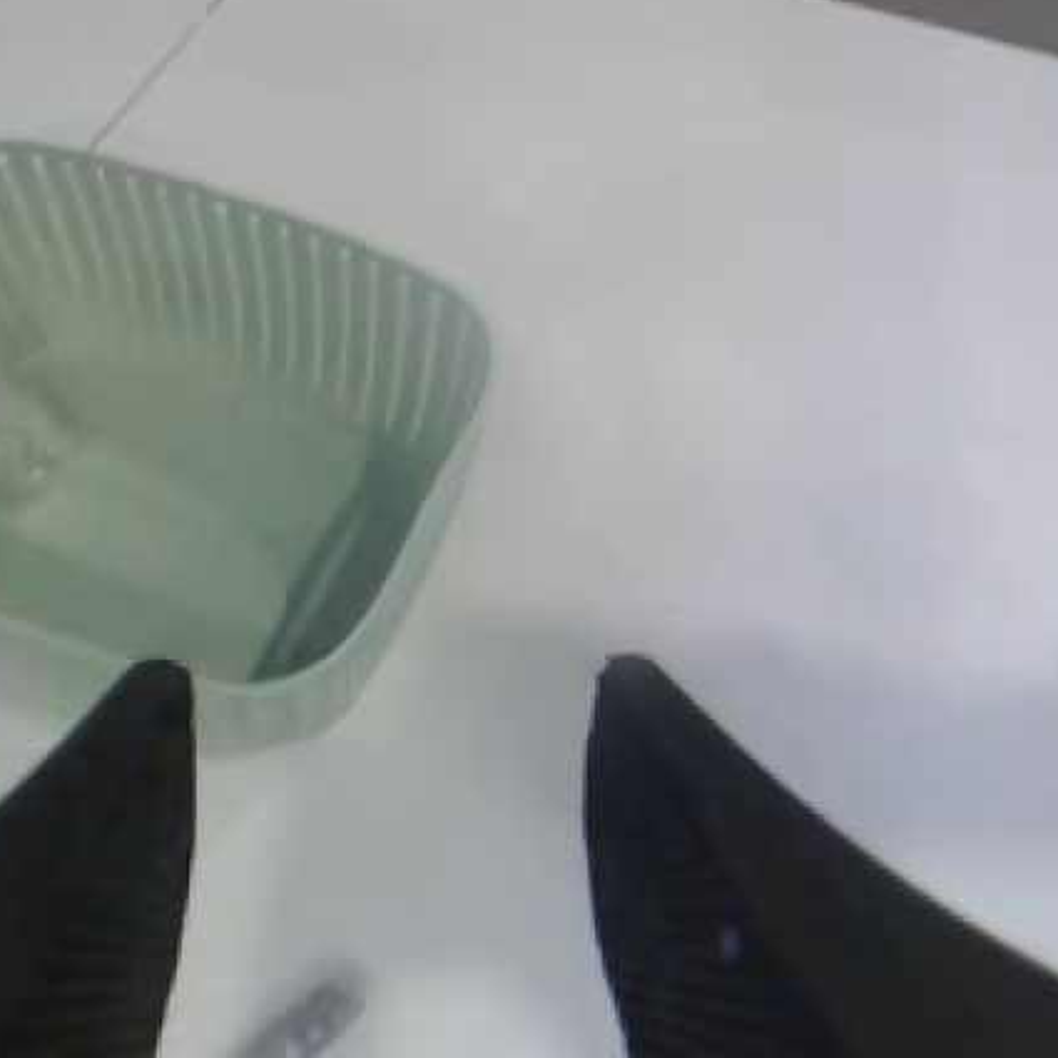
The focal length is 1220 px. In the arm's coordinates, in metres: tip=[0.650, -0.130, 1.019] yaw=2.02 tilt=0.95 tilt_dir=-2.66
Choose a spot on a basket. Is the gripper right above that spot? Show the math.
Basket: at (257, 387)
Spot straight below the gripper: (415, 1055)
Offset right in the image ≈ -0.055 m
Offset up in the image ≈ 0.218 m
Image right, in the arm's axes = (cos(yaw), sin(yaw)) = (cos(2.02), sin(2.02)) = (-0.434, 0.901)
Image up, in the arm's axes = (-sin(yaw), cos(yaw)) = (-0.901, -0.434)
Move = offset right × image right + offset up × image up = -0.055 × (-0.434, 0.901) + 0.218 × (-0.901, -0.434) = (-0.173, -0.144) m
Goal = tip + move = (0.650, -0.130) + (-0.173, -0.144) = (0.477, -0.274) m
Distance to move = √((-0.173)² + (-0.144)²) = 0.225 m
Lined up (within 0.02 m)? 0.225 ≥ 0.02, so no
